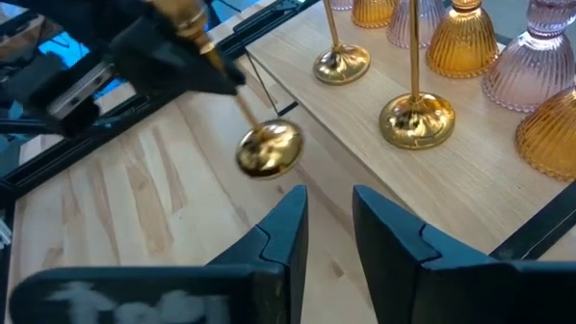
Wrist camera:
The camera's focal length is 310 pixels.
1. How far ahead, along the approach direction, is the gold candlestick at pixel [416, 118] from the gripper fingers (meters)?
0.173 m.
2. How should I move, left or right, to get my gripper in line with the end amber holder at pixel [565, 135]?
Right.
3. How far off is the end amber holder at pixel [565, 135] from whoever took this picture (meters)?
0.214 m.
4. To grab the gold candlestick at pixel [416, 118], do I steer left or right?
Right.
